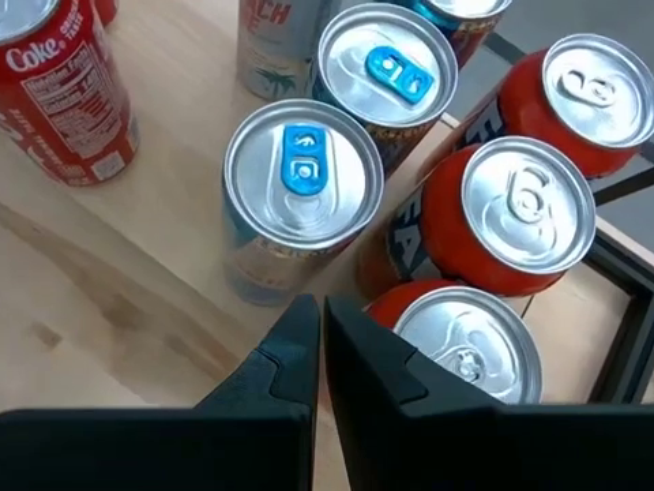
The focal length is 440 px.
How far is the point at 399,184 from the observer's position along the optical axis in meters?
0.300

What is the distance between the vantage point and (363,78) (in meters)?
0.155

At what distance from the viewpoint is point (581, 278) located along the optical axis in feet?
1.187

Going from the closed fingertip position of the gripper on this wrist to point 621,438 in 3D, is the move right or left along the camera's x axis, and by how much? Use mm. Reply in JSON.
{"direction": "right", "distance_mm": 23}

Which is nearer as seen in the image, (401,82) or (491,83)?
(401,82)

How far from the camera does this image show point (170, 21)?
0.972ft

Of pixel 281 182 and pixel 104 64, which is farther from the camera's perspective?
pixel 104 64

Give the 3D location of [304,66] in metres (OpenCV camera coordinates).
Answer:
(-0.014, -0.107, 0.262)

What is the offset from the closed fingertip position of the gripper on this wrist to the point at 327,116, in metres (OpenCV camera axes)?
(0.000, -0.060, 0.038)

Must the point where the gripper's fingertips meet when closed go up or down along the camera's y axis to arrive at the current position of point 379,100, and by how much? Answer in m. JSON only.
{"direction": "up", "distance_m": 0.067}

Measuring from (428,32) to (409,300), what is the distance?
9.8 centimetres

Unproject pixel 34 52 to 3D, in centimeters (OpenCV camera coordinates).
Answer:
(-10.8, -7.1, 15.2)

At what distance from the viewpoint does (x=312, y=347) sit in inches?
3.00

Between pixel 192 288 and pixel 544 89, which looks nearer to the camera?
pixel 544 89

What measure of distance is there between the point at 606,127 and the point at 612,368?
0.225 m

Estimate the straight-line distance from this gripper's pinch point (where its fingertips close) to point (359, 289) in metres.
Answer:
0.164

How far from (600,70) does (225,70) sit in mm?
214

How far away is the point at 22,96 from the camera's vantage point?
0.163 metres

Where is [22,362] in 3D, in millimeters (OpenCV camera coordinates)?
(-193, 74, 262)

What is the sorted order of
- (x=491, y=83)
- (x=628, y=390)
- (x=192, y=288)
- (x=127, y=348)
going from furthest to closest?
(x=491, y=83) > (x=628, y=390) > (x=127, y=348) > (x=192, y=288)

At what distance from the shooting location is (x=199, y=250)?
0.260 meters

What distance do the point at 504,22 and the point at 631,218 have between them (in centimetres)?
76.9

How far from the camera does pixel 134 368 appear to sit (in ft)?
0.906

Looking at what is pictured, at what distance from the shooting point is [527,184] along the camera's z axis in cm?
17.4

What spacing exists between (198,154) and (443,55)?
0.167 m

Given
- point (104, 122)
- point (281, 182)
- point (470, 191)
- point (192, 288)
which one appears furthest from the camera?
point (192, 288)

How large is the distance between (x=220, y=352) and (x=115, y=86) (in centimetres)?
17.4
